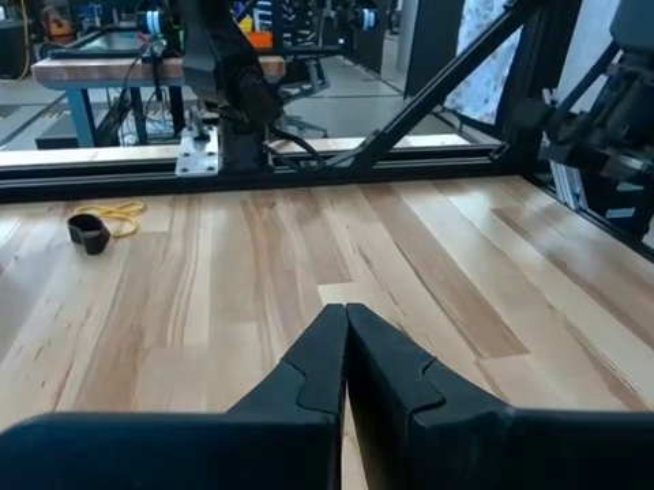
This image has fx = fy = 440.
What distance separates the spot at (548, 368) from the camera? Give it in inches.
Close to 11.7 in.
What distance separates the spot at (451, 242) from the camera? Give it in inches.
Close to 17.2 in.
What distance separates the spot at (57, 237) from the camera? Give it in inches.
Close to 16.5 in.
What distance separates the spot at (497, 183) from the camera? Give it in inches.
Close to 22.4 in.
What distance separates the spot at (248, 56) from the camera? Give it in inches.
Close to 17.9 in.
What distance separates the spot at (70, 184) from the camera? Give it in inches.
Close to 19.2 in.
